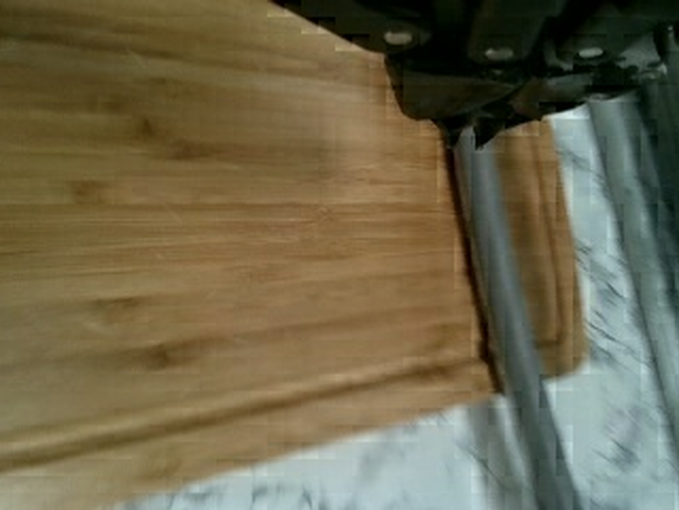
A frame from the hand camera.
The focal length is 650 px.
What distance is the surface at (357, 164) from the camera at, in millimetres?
262 millimetres

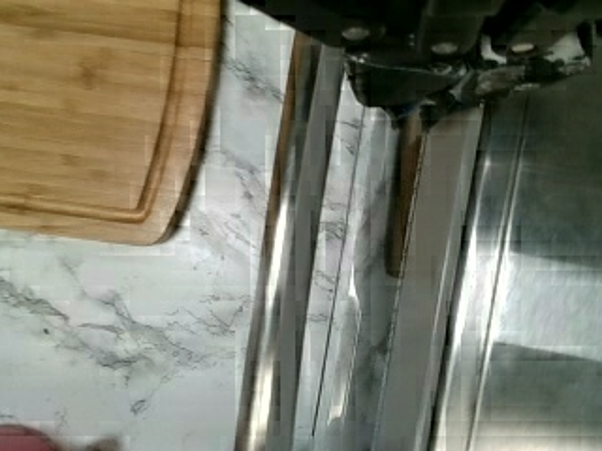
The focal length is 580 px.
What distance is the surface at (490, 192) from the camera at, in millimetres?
199 millimetres

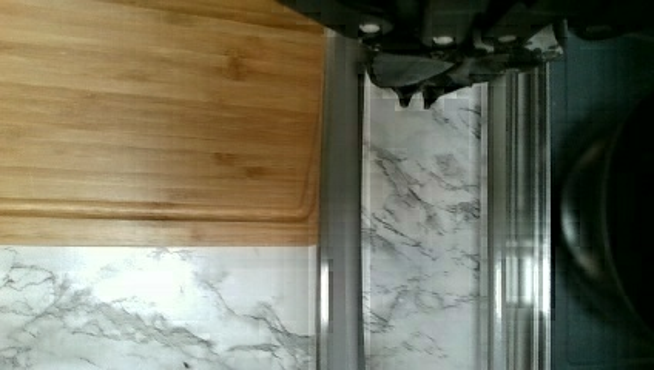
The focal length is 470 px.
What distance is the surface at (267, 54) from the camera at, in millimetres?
290 millimetres

